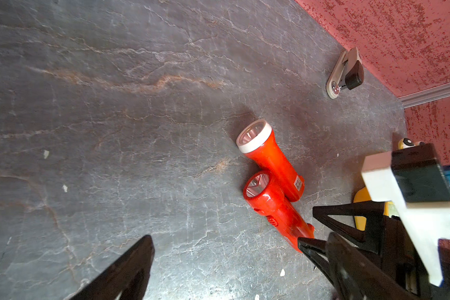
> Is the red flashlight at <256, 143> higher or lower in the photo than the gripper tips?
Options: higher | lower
higher
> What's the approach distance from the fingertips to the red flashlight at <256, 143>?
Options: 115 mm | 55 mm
115 mm
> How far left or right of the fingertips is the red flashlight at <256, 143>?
19 mm to the right
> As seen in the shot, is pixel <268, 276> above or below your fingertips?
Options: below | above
below
